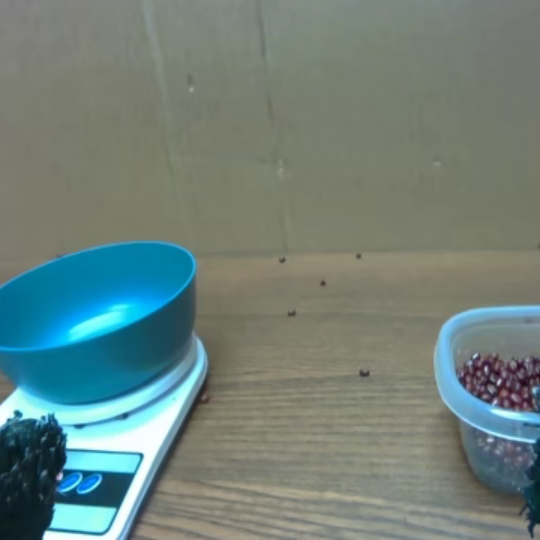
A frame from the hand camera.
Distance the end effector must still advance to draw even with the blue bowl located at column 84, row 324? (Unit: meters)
Looks like 0.303 meters.
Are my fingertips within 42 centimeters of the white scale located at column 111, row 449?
yes
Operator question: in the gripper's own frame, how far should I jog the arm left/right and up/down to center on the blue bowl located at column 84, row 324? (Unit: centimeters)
It's 19.8 centimeters left and 15.7 centimeters down.
